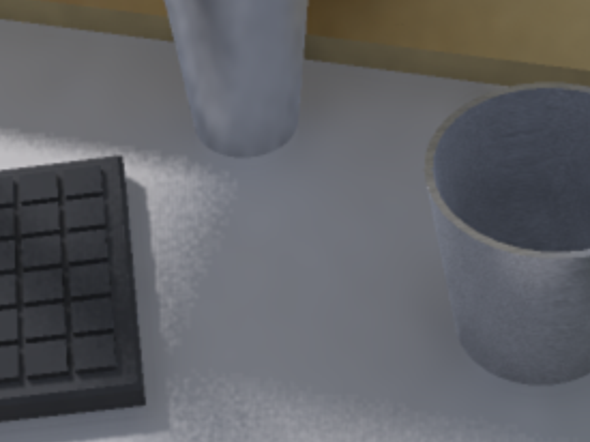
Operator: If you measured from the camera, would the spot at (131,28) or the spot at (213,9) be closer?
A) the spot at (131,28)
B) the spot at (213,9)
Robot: B
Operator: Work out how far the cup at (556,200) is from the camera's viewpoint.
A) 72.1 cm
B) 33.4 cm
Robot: A
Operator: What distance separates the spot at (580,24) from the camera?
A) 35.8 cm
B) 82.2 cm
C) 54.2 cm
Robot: B
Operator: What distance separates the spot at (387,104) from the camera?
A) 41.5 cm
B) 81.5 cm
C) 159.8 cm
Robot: B
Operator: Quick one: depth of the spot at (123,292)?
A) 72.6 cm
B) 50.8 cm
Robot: A
